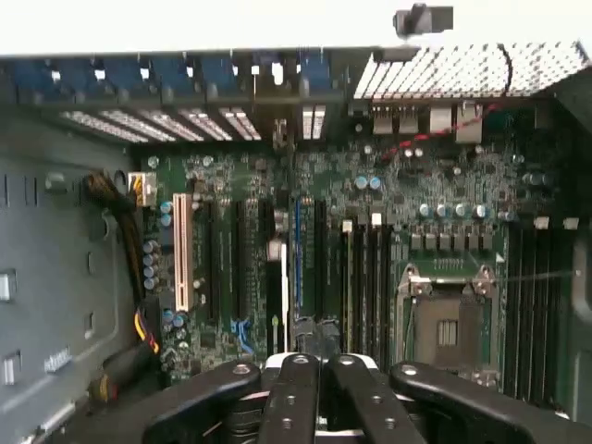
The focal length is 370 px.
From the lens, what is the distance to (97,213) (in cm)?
23.2

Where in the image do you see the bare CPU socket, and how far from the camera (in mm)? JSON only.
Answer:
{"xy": [446, 324], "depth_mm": 271}

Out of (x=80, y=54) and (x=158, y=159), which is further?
(x=158, y=159)

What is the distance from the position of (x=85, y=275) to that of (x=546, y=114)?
31.2 centimetres

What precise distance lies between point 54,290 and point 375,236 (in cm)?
20.3

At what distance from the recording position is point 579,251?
26.4cm

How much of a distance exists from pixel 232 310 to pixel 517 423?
22.2cm

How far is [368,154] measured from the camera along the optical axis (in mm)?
268

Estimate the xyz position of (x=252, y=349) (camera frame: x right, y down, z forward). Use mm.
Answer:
(-32, 94, 278)

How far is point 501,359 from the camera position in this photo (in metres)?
0.272

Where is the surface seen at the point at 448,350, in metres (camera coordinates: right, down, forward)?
(0.115, 0.093, 0.272)

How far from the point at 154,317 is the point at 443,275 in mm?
217

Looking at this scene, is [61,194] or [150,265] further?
[150,265]

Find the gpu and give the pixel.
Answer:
(275,278)

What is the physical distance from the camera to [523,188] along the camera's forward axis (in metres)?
0.266

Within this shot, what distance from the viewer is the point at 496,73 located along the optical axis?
188 mm

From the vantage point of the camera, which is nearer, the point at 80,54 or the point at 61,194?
the point at 80,54

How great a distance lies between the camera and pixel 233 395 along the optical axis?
3.71 inches

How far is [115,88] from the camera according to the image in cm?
16.2
